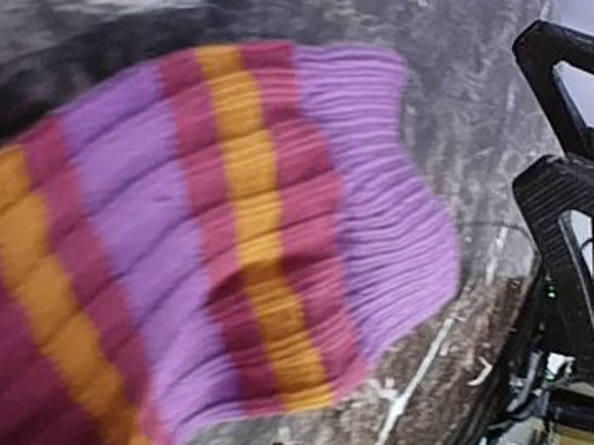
Estimate the camera's range to the spot at 99,340.
9.1 cm
Which one is deeper in the image, the spot at 57,140 or the spot at 417,275?
the spot at 417,275
What's the distance to the spot at 329,52 from the camera position?
12.5 cm
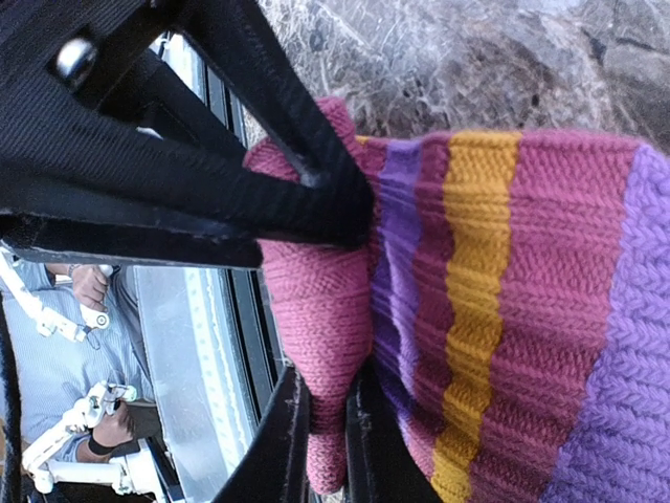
Estimate the camera's range to the spot at 351,181.
7.2 cm
Which one is deeper in the image, the spot at 114,438 or the spot at 201,77?
the spot at 114,438
What's the distance to the spot at 270,250 from the camera position?
7.7 cm
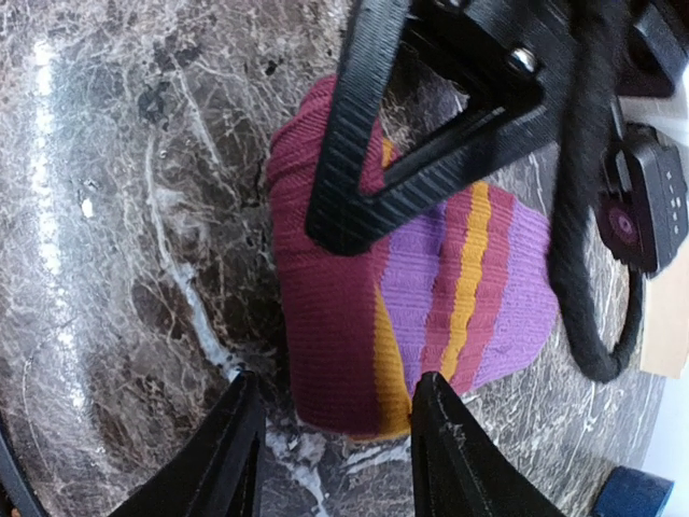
Estimate the camera's range to the spot at 185,270.
9.6 cm
Which one is deeper in the image, the spot at 328,374 or the spot at 614,247?
the spot at 614,247
What's the distance to the spot at 434,435 from the camera position?
6.1 cm
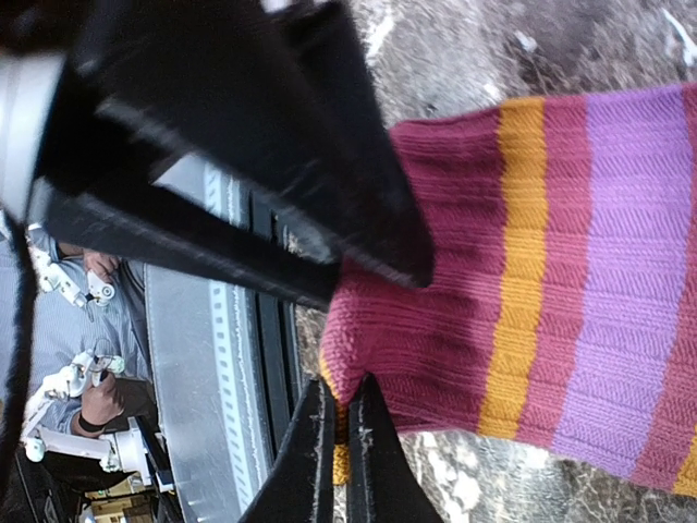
Estimate the camera's range to the spot at 398,95.
12.5 cm
Which one is deeper in the image, the spot at 198,502 or the spot at 45,331?
the spot at 45,331
What's the distance to the spot at 387,236 from the camera position?
6.7 cm
